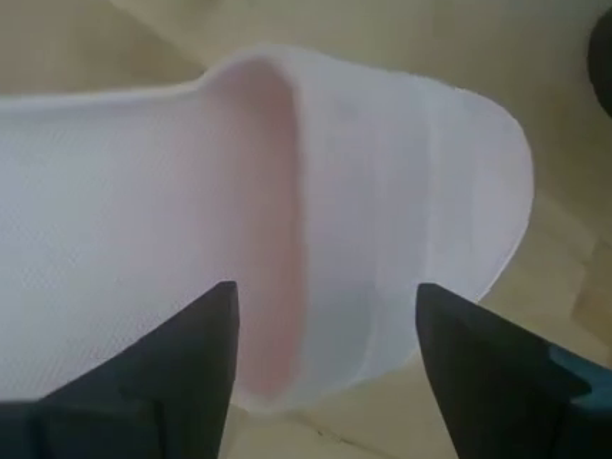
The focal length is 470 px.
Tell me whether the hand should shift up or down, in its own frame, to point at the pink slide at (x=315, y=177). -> Up
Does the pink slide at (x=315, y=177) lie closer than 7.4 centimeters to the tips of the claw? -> Yes
